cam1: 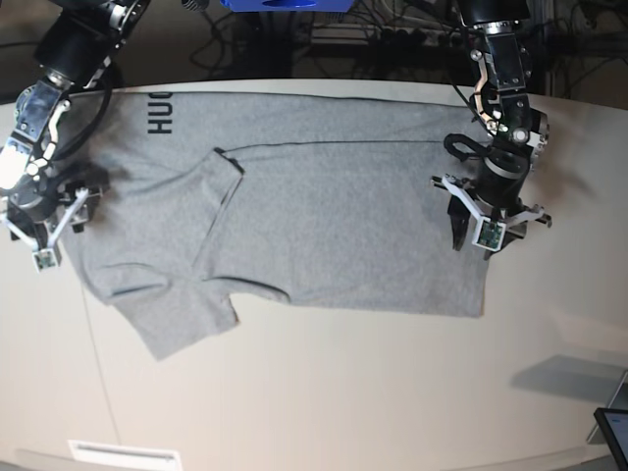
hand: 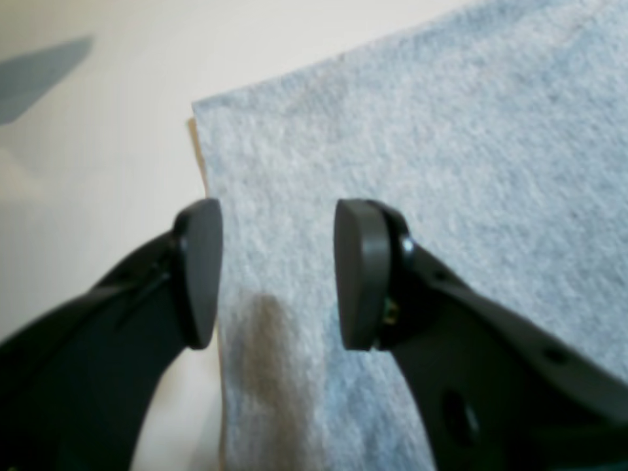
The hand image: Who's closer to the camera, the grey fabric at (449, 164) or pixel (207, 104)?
The grey fabric at (449, 164)
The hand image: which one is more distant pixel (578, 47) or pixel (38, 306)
Pixel (38, 306)
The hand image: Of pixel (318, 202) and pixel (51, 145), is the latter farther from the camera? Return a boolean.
True
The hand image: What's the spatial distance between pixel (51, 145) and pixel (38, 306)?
14 centimeters
